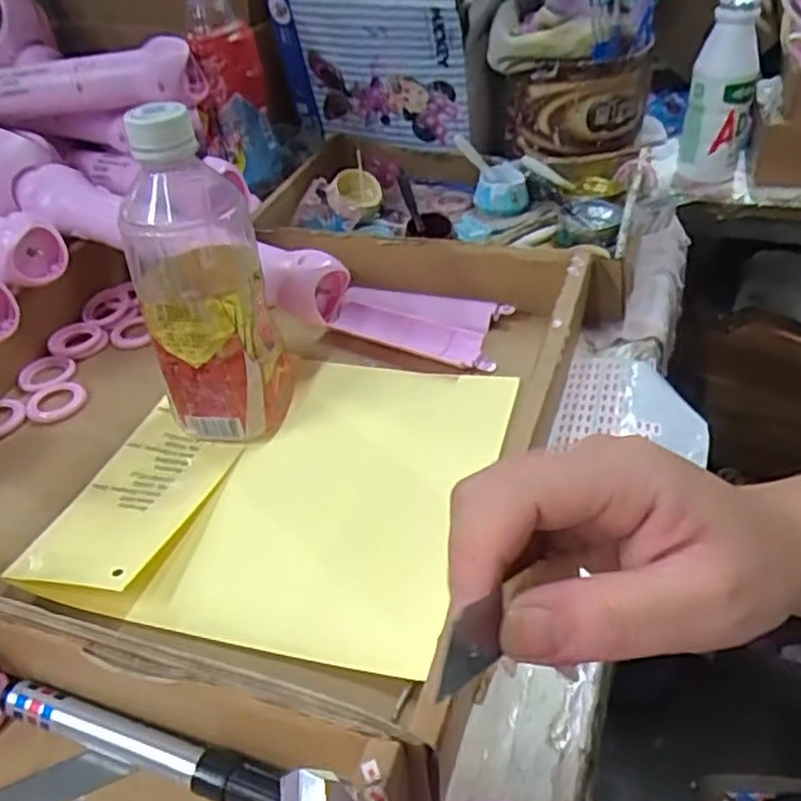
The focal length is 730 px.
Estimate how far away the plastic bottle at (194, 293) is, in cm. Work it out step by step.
Opposite edges: (149, 103), (242, 443)
Physical size ~ 19.2 cm
Apparent size = sqrt((242 - 149)**2 + (443 - 103)**2) = 352 px
Depth = focal length * physical size / apparent size = 730 * 19.2 / 352 = 39.8 cm
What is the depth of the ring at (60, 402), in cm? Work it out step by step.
Opposite edges: (25, 414), (87, 392)
Physical size ~ 4.4 cm
Apparent size = sqrt((87 - 25)**2 + (414 - 392)**2) = 66 px
Depth = focal length * physical size / apparent size = 730 * 4.4 / 66 = 48.7 cm
